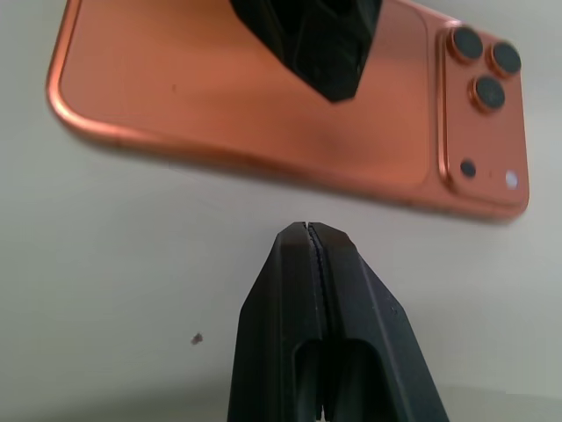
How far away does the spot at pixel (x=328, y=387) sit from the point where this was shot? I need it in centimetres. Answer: 6.1cm
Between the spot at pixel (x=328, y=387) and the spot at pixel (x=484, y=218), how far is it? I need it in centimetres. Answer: 11.3cm
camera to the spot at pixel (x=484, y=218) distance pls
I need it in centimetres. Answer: 14.0cm
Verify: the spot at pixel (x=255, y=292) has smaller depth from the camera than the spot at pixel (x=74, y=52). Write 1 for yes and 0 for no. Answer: 1
